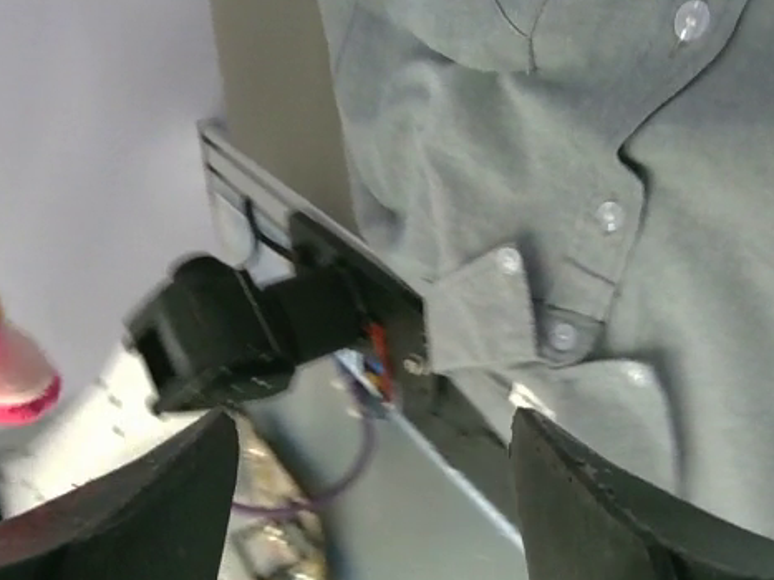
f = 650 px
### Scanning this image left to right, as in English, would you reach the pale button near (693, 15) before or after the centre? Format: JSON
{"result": "after"}

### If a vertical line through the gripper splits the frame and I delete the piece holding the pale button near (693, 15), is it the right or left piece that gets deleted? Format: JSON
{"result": "right"}

